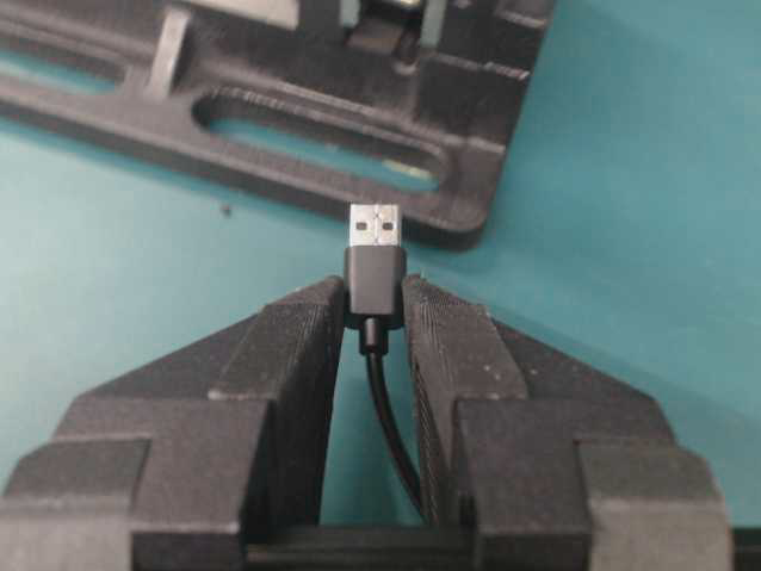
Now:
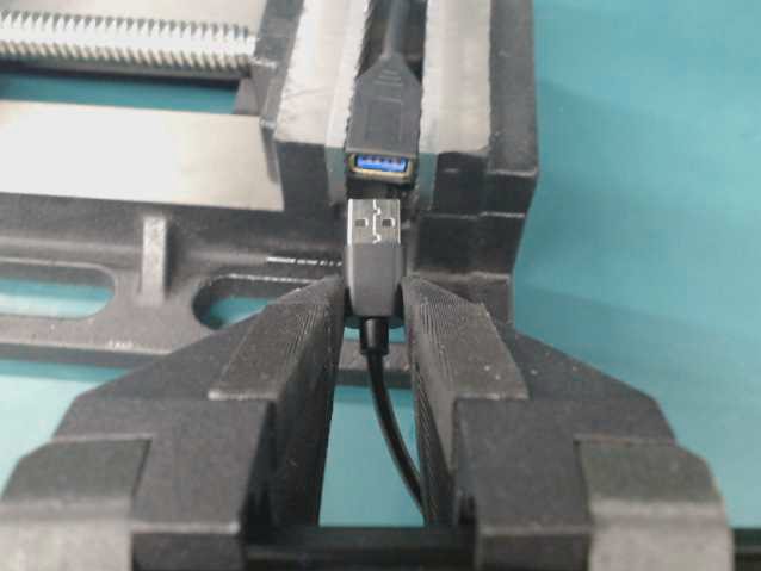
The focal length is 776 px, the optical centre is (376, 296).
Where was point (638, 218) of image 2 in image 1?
[656, 140]
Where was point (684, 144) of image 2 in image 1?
[723, 87]
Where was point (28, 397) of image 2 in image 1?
[21, 154]
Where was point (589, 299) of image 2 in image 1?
[585, 197]
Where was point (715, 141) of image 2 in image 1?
[756, 90]
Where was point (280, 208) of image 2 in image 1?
[294, 25]
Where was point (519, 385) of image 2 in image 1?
on the gripper
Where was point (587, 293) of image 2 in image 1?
[584, 192]
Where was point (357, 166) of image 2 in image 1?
out of view
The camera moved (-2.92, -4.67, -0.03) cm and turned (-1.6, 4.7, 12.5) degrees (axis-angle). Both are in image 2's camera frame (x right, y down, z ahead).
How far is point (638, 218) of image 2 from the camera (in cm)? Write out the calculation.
Same point in image 1: (656, 140)
Lens distortion: small
Without the rotation = (656, 140) rotated by (1.6, -4.7, -12.5) degrees = (547, 72)
Shift in y = 72 - 218 = -146 px
Pixels from centre = 72 - 296 = -224 px
Depth = (focal length * move down - pixels from centre * move ahead) / shift = (776 * (-4.67) - (-224) * (-0.03)) / (-146) = (-3623.92 - 6.72) / (-146) = -3630.64 / (-146) = 24.9 cm
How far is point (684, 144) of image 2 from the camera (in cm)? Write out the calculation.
Same point in image 1: (723, 87)
Lens distortion: small
Without the rotation = (723, 87) rotated by (1.6, -4.7, -12.5) degrees = (598, 8)
Shift in y = 8 - 144 = -136 px
Pixels from centre = 8 - 296 = -288 px
Depth = (focal length * move down - pixels from centre * move ahead) / shift = (776 * (-4.67) - (-288) * (-0.03)) / (-136) = (-3623.92 - 8.64) / (-136) = -3632.56 / (-136) = 26.7 cm
